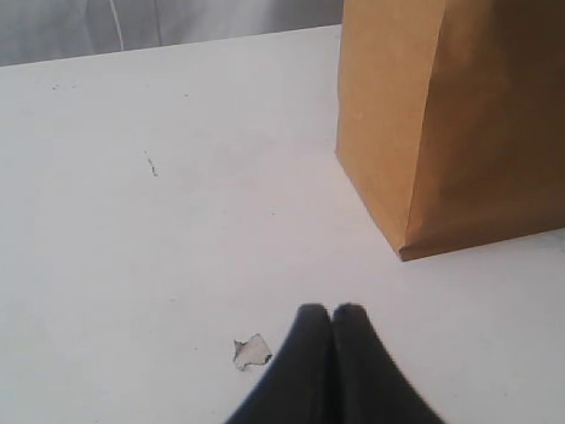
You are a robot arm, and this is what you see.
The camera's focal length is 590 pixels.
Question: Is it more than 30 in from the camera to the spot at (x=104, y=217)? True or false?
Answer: False

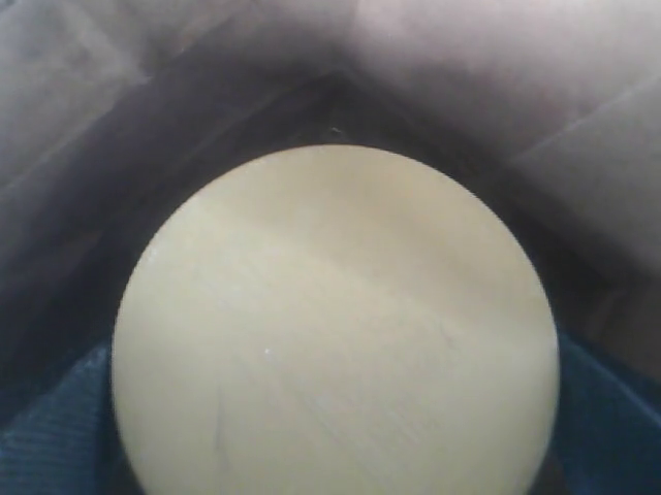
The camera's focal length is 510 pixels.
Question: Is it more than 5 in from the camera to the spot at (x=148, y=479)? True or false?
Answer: False

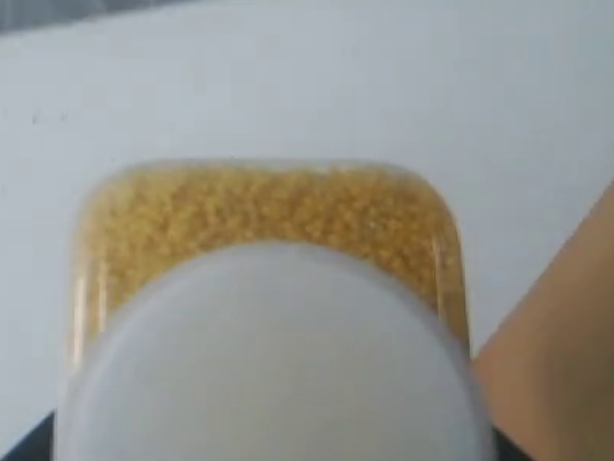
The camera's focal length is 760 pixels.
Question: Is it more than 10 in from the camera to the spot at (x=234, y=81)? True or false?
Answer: True

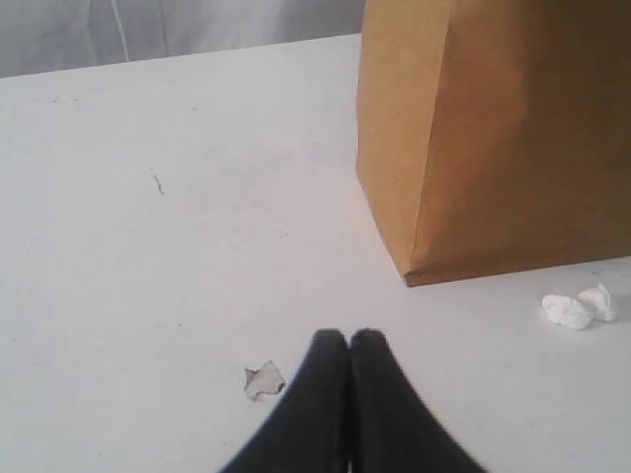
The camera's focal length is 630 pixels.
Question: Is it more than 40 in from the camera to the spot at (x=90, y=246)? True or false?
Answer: False

